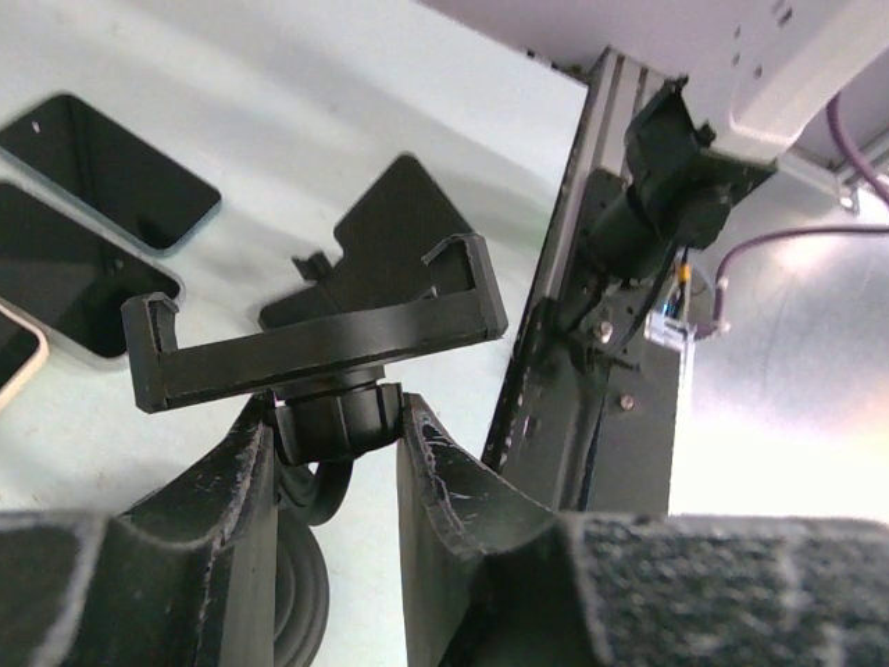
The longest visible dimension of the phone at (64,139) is 15 cm.
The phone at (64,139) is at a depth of 41 cm.
